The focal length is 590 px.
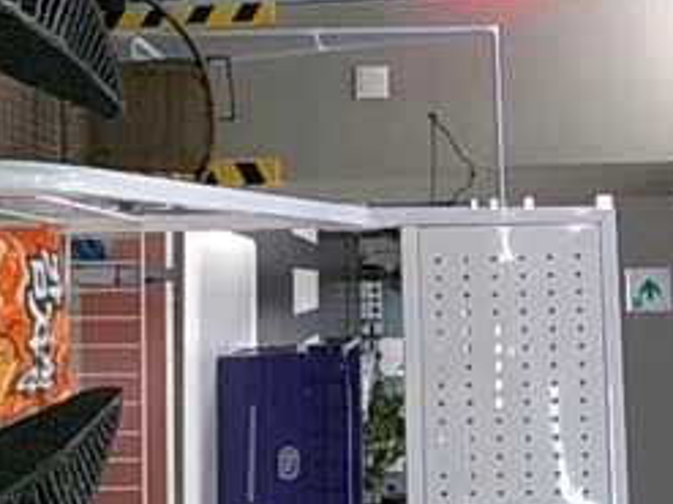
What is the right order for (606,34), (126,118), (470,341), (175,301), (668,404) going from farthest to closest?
(668,404)
(606,34)
(126,118)
(175,301)
(470,341)

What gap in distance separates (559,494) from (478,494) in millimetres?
73

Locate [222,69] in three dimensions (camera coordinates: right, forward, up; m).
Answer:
(-0.440, 2.280, 0.705)

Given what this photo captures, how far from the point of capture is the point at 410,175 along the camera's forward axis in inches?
87.82

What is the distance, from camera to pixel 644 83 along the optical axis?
2112 mm

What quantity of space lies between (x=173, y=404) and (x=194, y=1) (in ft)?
5.710

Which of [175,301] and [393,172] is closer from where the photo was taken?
[175,301]

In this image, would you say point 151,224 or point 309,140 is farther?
point 309,140

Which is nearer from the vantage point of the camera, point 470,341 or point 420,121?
point 470,341

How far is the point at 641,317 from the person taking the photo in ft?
9.858

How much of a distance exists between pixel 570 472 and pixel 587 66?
6.497ft

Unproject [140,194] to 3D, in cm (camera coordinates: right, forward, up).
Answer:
(-10.6, 32.3, 3.1)

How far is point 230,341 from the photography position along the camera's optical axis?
158.1 centimetres

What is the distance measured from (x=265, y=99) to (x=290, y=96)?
0.326ft

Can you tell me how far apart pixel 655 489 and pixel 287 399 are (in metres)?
2.609

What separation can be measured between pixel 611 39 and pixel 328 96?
3.511ft

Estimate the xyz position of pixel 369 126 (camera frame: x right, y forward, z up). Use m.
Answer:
(0.126, 2.256, 0.481)

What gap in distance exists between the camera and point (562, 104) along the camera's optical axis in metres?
2.149

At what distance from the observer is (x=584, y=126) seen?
2.137 metres

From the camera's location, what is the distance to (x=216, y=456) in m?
1.433

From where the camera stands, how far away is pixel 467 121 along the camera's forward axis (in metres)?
2.199

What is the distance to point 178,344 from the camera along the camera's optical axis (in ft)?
4.336

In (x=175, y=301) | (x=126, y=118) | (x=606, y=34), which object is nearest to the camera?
(x=175, y=301)
